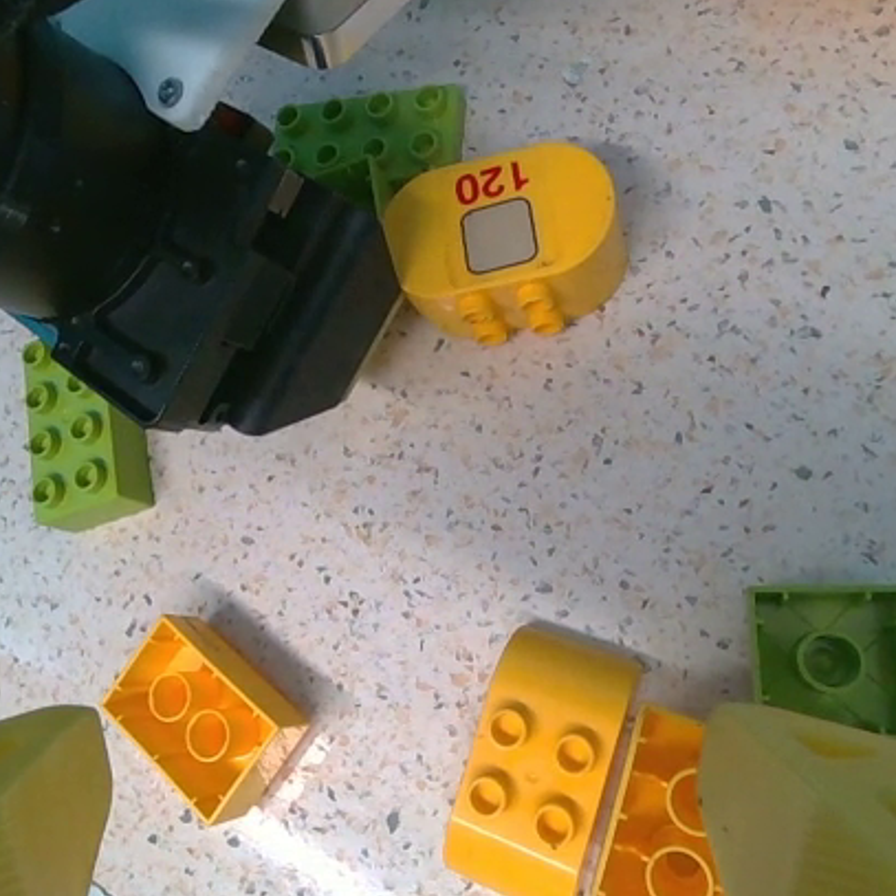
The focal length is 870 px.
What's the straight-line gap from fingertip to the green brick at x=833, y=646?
My estimate: 12.9 cm.
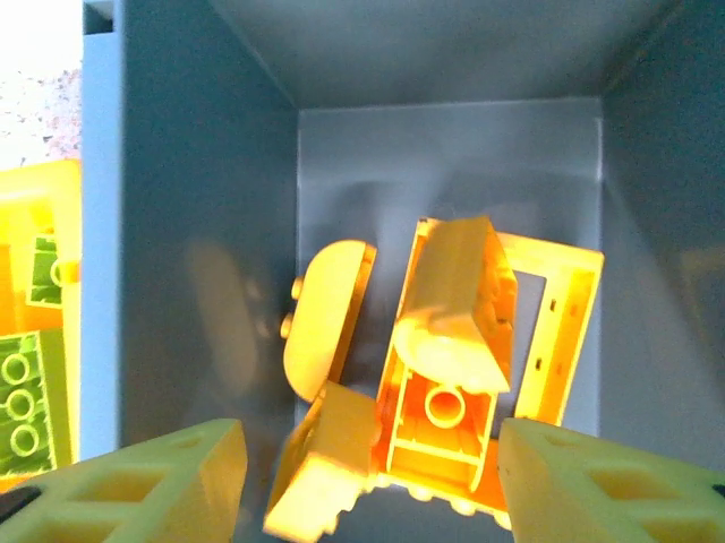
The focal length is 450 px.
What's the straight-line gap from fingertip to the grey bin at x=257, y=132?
My estimate: 11.2 cm.
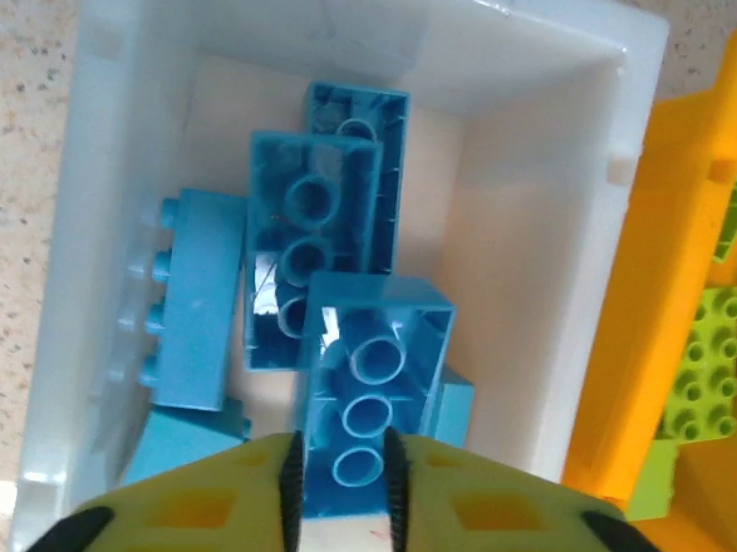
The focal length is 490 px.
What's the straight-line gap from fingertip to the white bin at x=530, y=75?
My estimate: 10.4 cm.
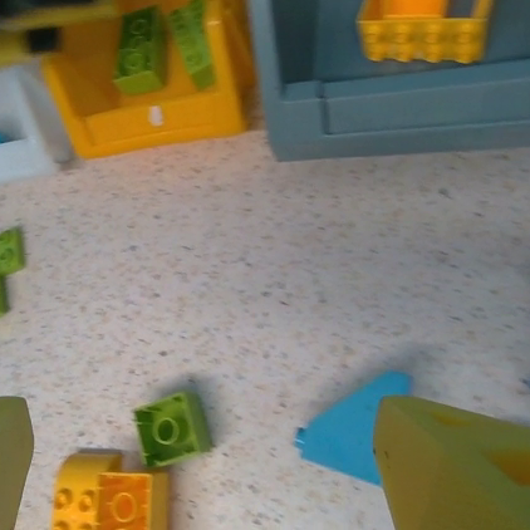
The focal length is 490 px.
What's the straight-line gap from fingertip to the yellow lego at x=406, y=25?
My estimate: 26.0 cm.
